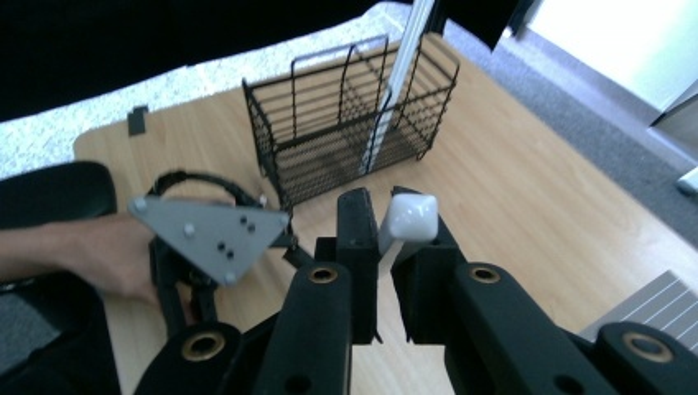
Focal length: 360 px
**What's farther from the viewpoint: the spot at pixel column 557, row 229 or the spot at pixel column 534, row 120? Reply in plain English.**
It would be the spot at pixel column 534, row 120.

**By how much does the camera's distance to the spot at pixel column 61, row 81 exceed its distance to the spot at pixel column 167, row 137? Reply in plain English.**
Something like 0.582m.

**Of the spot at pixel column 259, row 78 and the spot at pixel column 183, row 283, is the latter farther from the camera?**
no

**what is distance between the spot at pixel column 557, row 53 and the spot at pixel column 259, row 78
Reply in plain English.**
About 1.360m.

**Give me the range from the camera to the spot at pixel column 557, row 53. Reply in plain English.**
Looks like 1.644m.

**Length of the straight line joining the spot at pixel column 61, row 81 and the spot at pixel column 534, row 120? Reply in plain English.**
It's about 1.259m.

